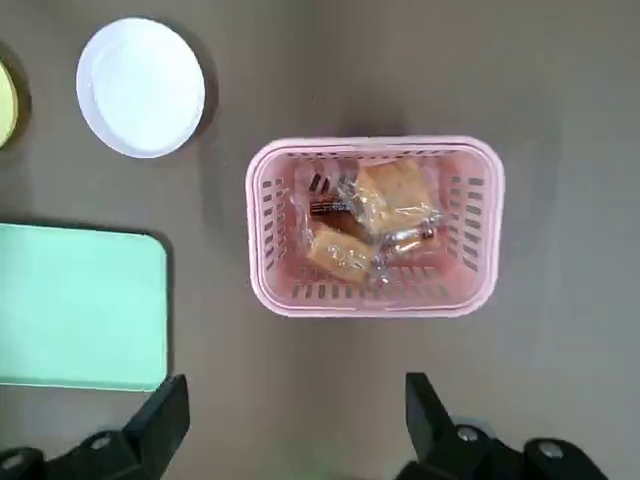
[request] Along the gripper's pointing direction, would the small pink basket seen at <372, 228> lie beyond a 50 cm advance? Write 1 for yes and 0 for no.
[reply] 0
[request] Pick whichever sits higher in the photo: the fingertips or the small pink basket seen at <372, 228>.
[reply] the small pink basket seen at <372, 228>
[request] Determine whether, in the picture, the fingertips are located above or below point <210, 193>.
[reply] below
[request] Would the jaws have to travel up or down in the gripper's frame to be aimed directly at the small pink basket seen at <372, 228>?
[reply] up
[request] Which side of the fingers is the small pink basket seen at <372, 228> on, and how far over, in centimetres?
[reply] 6.7 cm to the right
